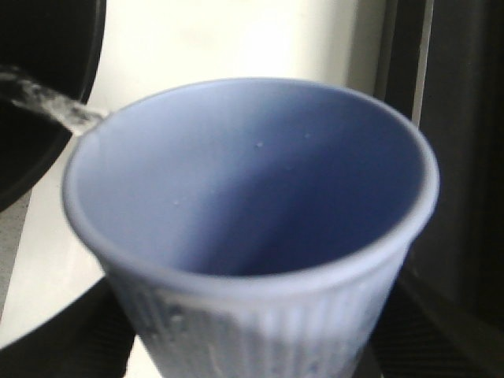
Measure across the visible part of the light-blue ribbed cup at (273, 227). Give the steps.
Actual size ~ 6.2 cm
Endpoints: (73, 227), (421, 227)
Apparent size = 421 - 73 = 348 px
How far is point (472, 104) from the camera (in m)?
0.336
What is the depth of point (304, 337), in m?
0.071
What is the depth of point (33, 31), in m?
0.194
